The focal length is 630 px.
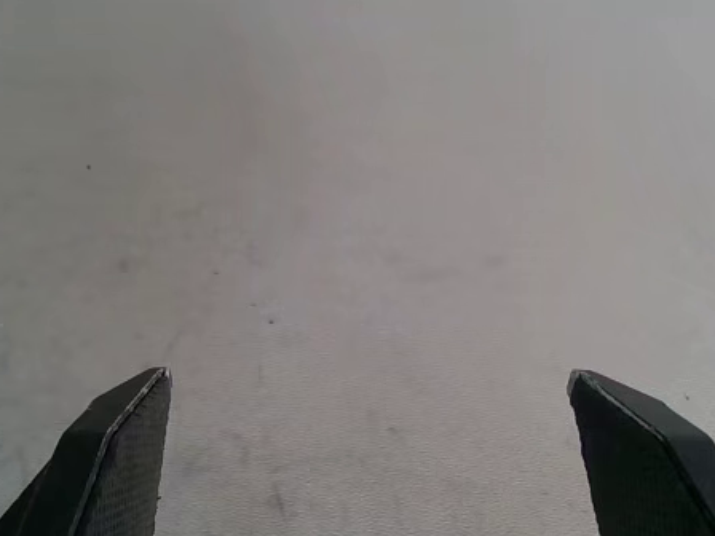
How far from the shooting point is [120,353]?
15.3 centimetres

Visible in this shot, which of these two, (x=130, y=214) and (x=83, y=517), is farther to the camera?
(x=130, y=214)

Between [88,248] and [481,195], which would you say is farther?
[481,195]

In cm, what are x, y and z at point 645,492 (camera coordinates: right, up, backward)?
(3.7, -2.9, -8.3)

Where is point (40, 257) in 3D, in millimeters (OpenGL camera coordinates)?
(-88, 3, -167)

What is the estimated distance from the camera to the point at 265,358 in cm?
15.9

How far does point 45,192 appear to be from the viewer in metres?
0.18

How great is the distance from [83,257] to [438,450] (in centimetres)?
10.9

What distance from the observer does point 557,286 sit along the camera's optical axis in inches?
7.67

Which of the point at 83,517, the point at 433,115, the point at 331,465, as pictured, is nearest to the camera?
the point at 83,517

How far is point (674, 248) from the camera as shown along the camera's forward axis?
219 mm

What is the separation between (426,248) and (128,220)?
0.299 ft

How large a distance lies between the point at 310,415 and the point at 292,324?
0.03 m

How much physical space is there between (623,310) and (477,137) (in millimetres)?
89

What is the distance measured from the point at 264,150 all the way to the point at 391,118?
0.184 ft

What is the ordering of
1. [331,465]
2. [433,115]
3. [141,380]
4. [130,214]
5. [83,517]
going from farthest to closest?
[433,115]
[130,214]
[331,465]
[141,380]
[83,517]

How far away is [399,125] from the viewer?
0.798 feet

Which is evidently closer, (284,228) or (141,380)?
(141,380)

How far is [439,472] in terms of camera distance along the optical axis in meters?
0.15

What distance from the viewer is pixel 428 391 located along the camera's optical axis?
161 millimetres

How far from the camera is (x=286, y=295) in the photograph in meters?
0.17

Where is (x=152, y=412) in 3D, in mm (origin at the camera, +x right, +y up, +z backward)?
(-32, -22, -93)

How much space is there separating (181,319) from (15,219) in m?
0.06
